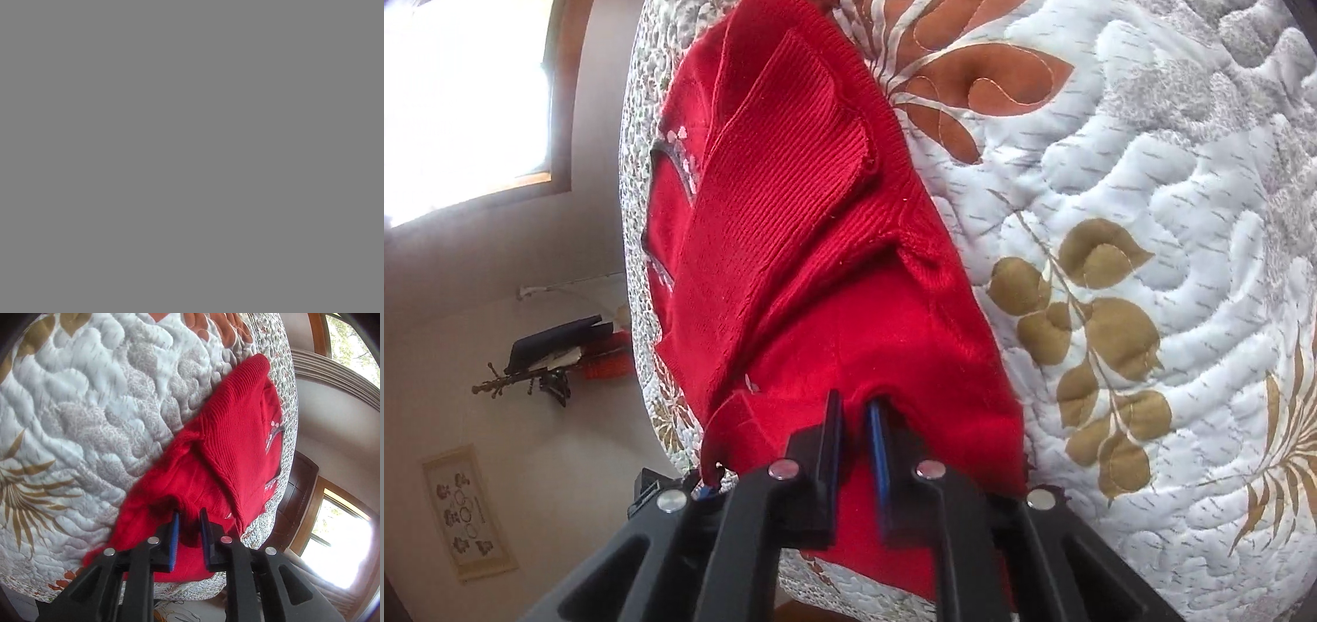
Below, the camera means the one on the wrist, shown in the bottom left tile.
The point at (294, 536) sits 109.2 cm from the camera.
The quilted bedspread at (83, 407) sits 6.0 cm from the camera.
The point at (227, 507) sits 25.6 cm from the camera.
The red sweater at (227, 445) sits 15.7 cm from the camera.
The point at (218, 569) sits 6.6 cm from the camera.
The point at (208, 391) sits 12.9 cm from the camera.
